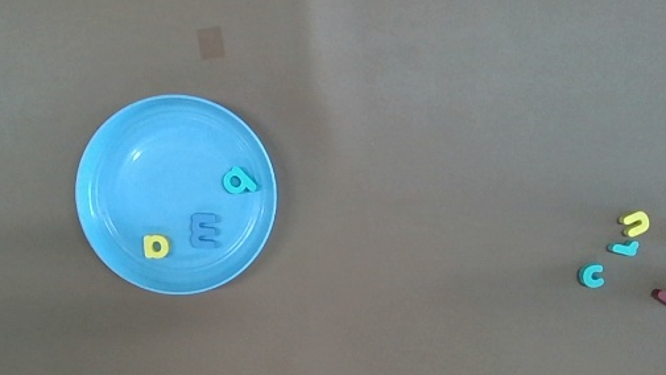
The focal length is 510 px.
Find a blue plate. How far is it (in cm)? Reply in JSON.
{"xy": [174, 174], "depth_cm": 51.8}
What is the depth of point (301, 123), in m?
0.515
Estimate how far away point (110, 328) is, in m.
0.547
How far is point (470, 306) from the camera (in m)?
0.543
